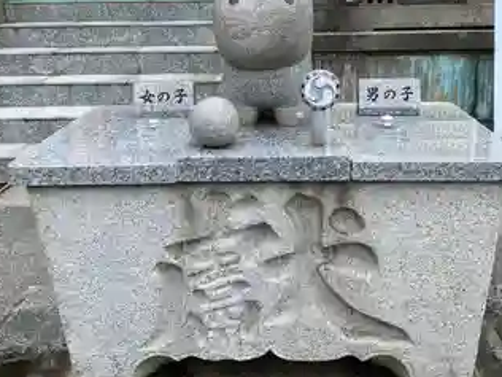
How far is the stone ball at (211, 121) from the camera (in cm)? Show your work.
Endpoints: (189, 121), (240, 121)
Actual size ≈ 19.0 cm
Size in the image = 240 − 189 = 51 px
Focal length ≈ 640 px
Distance = focal length × actual size ÷ size in the image = 640 × 19.0 ÷ 51 = 238.4 cm
